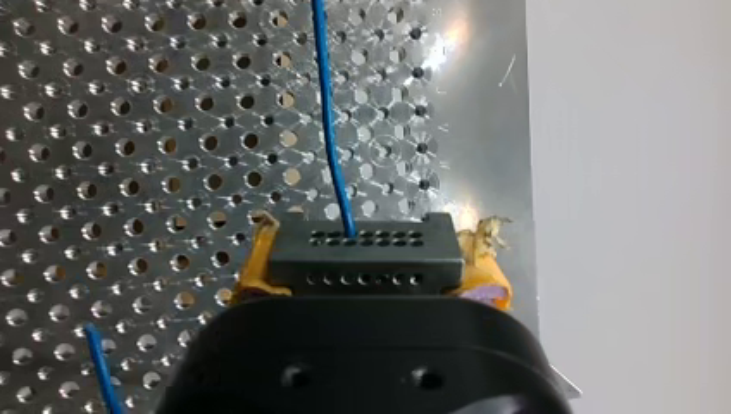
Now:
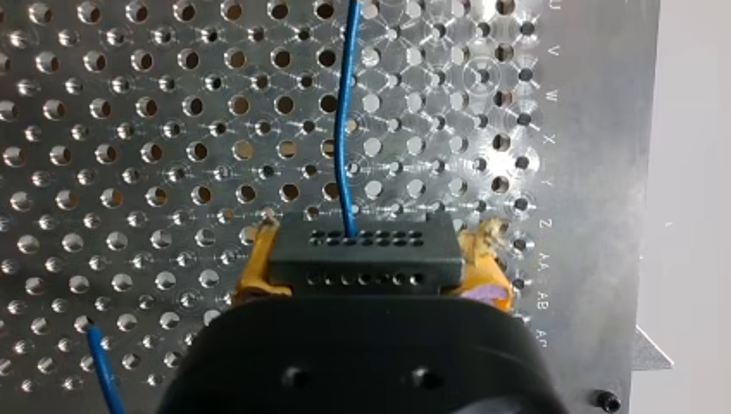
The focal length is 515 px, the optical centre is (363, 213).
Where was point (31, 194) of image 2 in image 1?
[16, 230]
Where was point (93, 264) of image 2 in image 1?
[74, 293]
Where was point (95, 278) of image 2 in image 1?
[75, 307]
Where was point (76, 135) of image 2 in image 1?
[59, 174]
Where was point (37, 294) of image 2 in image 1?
[18, 325]
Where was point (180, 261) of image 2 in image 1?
[156, 285]
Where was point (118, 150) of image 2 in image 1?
[98, 187]
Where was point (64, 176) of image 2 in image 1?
[47, 212]
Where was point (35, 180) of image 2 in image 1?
[20, 217]
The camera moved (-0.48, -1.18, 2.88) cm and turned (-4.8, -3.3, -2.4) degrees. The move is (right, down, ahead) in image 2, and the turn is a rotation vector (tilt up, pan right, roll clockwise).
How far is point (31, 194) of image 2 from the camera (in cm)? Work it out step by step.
Same point in image 1: (16, 230)
Lens distortion: small
Without the rotation = (16, 230) rotated by (4.8, 3.3, 2.4) degrees = (57, 174)
Parallax in x = 57 − 31 = 26 px
Pixels from centre = 57 − 363 = -306 px
Depth = (focal length × move right − pixels from centre × move ahead) ÷ parallax = (515 × (-0.48) − (-306) × 2.88) ÷ 26 = (-247.2 − (-881.28)) ÷ 26 = 634.08 ÷ 26 = 24.4 cm
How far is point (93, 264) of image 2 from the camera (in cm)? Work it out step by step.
Same point in image 1: (74, 293)
Lens distortion: small
Without the rotation = (74, 293) rotated by (4.8, 3.3, 2.4) degrees = (112, 237)
Parallax in y = 237 − 264 = -27 px
Pixels from centre = 237 − 213 = 24 px
Depth = (focal length × move down − pixels from centre × move ahead) ÷ parallax = (515 × (-1.18) − 24 × 2.88) ÷ (-27) = (-607.7 − 69.12) ÷ (-27) = -676.82 ÷ (-27) = 25.1 cm
